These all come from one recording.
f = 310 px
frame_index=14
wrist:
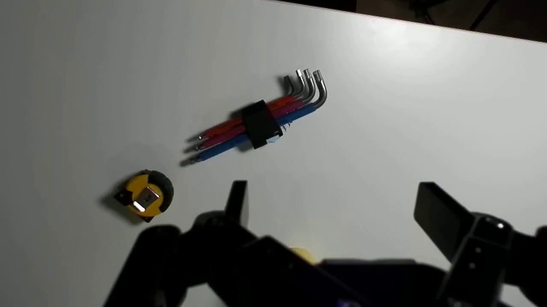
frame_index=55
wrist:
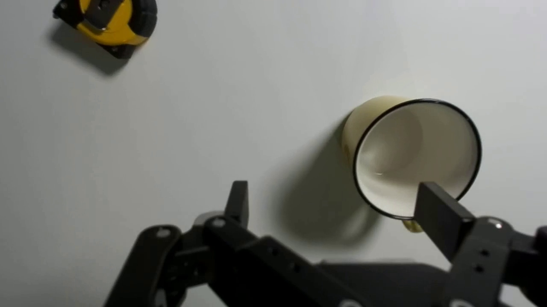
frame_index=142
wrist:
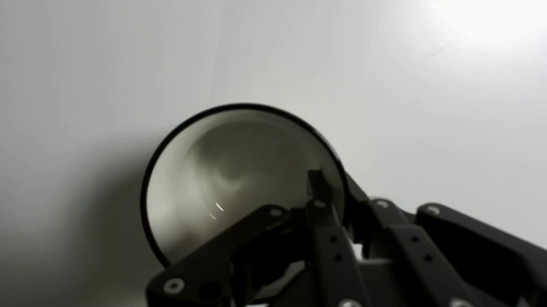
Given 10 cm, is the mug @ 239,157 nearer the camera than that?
No.
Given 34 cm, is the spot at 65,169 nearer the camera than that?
Yes.
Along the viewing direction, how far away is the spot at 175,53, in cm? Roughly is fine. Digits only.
21
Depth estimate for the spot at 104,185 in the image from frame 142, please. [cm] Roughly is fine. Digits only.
23
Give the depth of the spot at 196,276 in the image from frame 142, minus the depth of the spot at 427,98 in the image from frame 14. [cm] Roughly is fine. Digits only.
-44
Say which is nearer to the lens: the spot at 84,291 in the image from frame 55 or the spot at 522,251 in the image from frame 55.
spot at 522,251 in the image from frame 55
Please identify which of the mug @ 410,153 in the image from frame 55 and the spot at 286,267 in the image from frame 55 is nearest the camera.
spot at 286,267 in the image from frame 55
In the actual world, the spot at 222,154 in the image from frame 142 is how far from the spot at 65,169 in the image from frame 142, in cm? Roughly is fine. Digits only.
12
